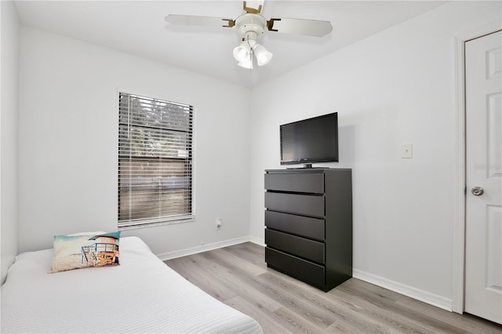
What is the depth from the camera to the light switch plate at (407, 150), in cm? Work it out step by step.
Opposite edges: (406, 143), (406, 158)
Real size across the line of sight ≈ 13.7 cm
Apparent size = 158 − 143 = 15 px
Focal length ≈ 240 px
Depth = focal length × real size / apparent size = 240 × 13.7 / 15 = 219.2 cm
